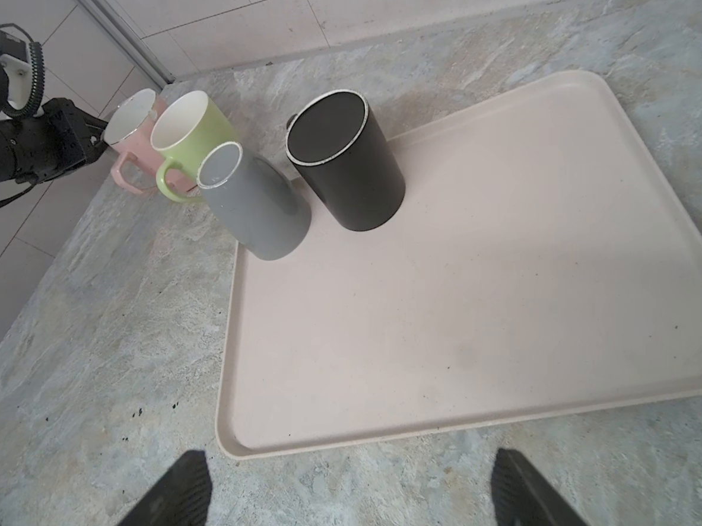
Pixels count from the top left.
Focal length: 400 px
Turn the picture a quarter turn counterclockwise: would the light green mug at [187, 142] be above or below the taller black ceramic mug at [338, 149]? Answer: Below.
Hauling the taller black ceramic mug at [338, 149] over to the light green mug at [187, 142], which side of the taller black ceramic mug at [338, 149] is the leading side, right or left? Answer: Left.
